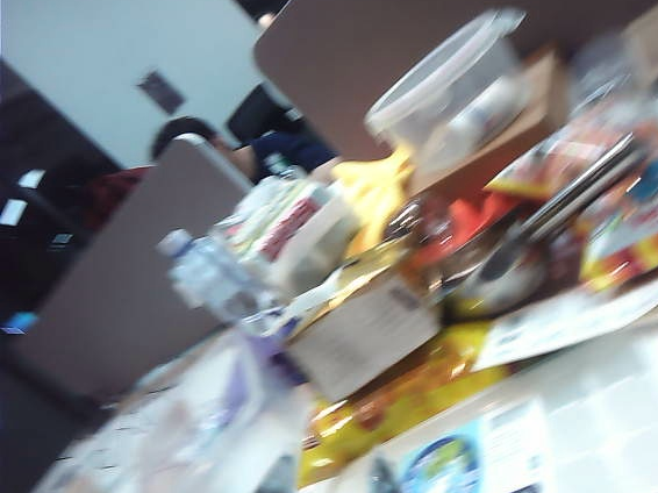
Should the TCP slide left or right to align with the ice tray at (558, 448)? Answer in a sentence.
To reach the ice tray at (558, 448), the hand has to go right.
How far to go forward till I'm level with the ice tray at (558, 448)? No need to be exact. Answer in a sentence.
Looking down the gripper's axis, the fingertips are behind the ice tray at (558, 448) by 4 inches.
